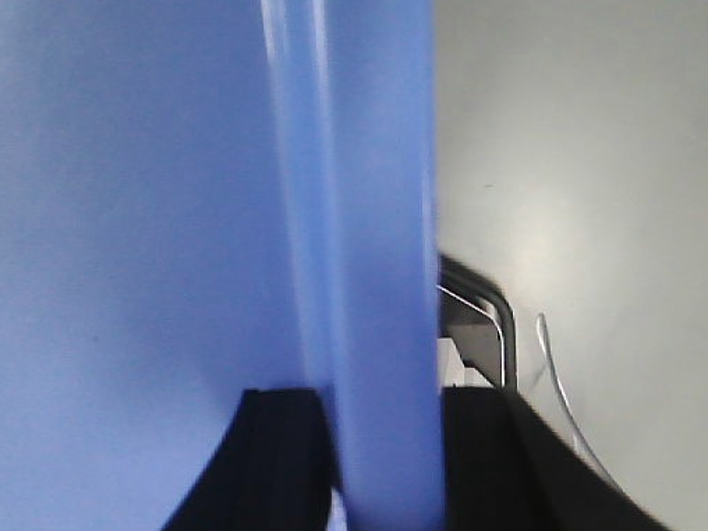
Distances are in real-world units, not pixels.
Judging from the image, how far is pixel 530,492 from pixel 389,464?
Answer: 2.1 cm
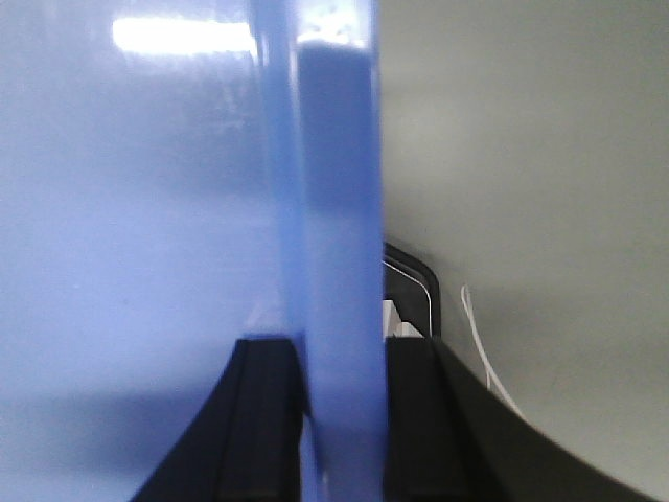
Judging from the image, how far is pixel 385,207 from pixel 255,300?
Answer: 106.8 cm
